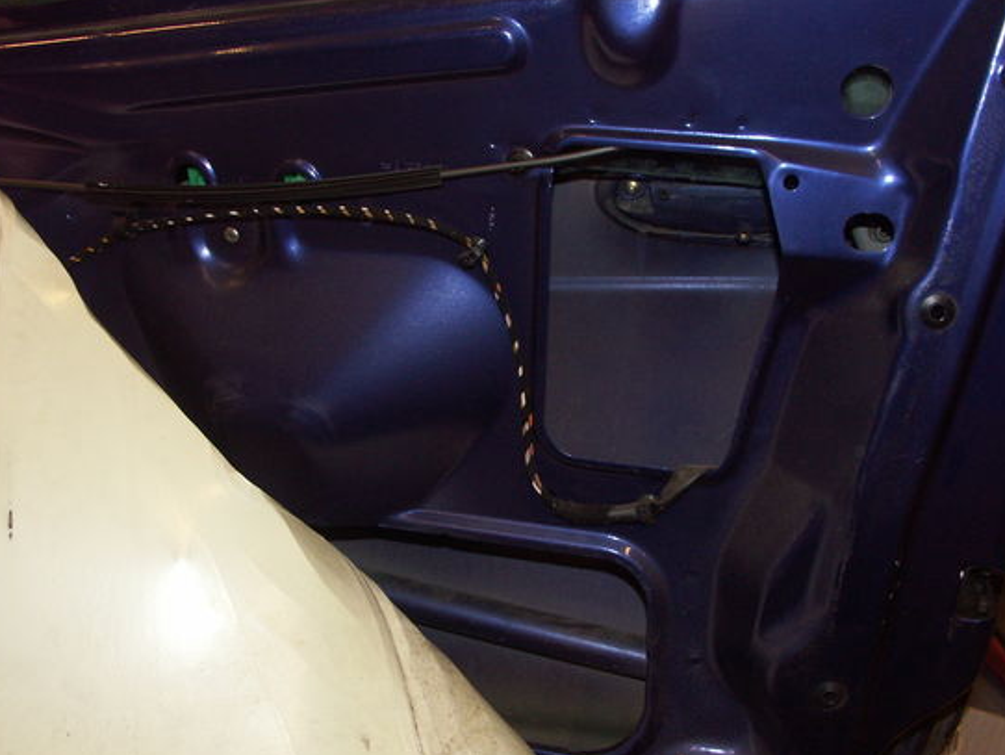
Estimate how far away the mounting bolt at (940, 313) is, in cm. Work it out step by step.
Endpoints: (919, 310), (957, 310)
Real span: about 2.6 cm
Span in pixels = 957 - 919 = 38 px
Focal length: about 960 px
Depth = focal length * real span / span in pixels = 960 * 2.6 / 38 = 65.7 cm
